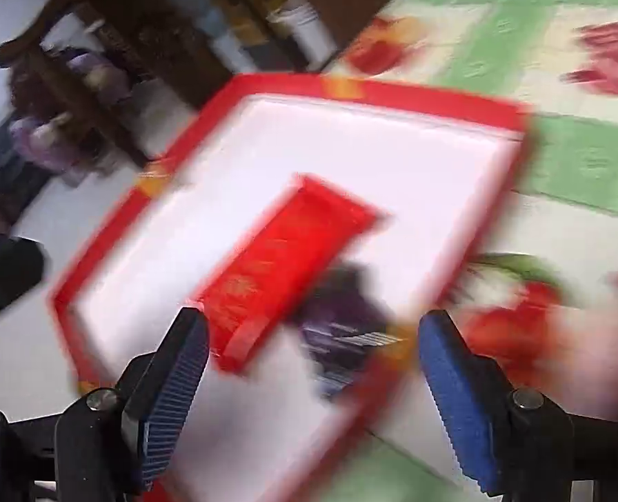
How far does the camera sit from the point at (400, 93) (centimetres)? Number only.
24.4
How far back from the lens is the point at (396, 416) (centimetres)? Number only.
16.7
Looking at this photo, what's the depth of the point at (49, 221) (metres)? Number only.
3.031
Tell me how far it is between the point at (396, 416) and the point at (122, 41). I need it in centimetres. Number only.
67.1
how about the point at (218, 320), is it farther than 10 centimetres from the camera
Yes.
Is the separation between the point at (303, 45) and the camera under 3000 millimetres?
Yes.
